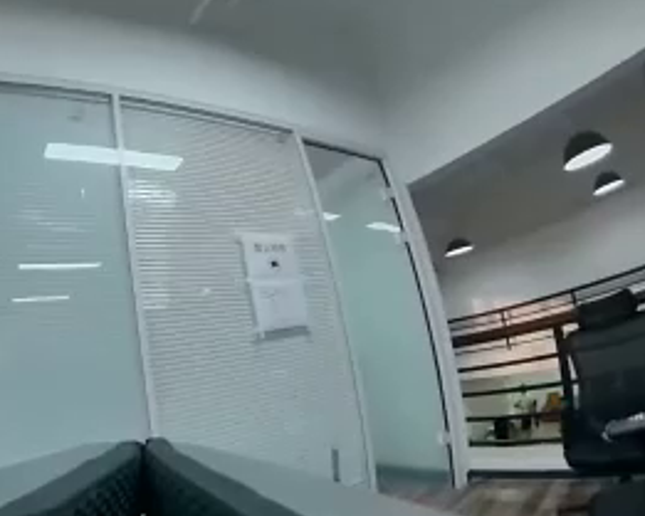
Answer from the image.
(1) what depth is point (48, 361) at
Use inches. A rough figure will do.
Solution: 37 in
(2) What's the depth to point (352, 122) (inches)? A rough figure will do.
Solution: 110 in
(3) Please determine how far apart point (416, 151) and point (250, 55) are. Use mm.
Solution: 1416 mm
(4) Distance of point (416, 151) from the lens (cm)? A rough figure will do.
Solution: 297 cm
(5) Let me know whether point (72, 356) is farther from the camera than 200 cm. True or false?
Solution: false
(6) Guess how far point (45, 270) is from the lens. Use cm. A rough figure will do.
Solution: 101 cm
